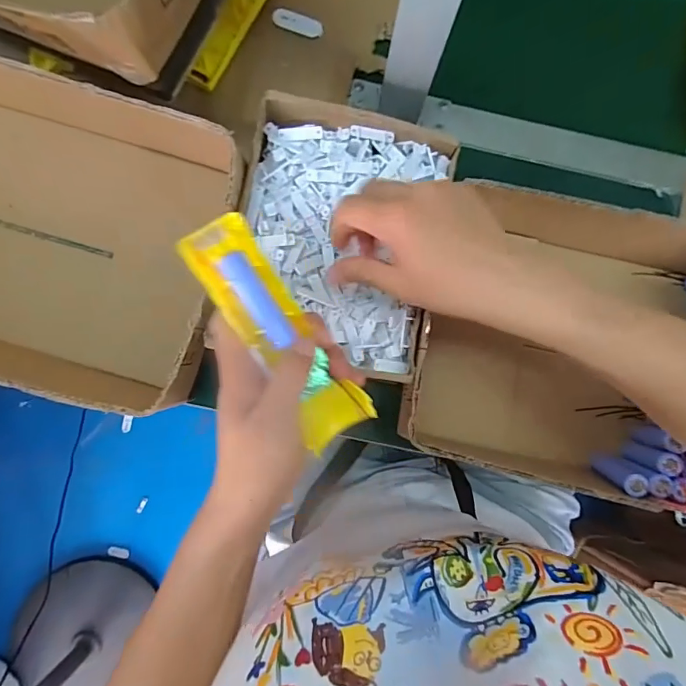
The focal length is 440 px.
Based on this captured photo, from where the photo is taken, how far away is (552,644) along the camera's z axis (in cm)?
19.0

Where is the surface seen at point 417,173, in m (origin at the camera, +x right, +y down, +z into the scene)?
(0.062, -0.141, 0.367)

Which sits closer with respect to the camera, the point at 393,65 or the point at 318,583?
the point at 318,583

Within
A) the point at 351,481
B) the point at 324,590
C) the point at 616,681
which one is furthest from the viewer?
the point at 351,481

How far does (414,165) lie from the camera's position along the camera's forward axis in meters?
0.369

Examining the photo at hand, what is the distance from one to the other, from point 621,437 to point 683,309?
0.144 metres

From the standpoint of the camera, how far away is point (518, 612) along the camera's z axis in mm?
207

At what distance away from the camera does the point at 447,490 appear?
1.529 feet

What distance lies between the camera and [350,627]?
21.3 centimetres

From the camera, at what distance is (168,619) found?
26.2cm

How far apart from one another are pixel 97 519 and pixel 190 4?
3.689ft

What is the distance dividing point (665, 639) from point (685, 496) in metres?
0.196

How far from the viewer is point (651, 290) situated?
0.429 meters

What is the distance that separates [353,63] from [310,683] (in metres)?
0.486

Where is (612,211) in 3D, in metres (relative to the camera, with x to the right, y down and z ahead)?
(0.221, -0.108, 0.361)

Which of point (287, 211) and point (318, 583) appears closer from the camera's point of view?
point (318, 583)

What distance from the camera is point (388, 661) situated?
0.661 feet

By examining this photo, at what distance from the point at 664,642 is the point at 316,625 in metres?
0.156

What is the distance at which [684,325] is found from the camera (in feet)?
0.919

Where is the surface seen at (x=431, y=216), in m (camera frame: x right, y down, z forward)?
(0.054, -0.076, 0.267)

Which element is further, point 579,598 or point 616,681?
point 579,598

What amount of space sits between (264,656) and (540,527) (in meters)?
0.442

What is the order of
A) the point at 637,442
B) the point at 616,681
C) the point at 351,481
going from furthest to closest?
the point at 351,481 → the point at 637,442 → the point at 616,681
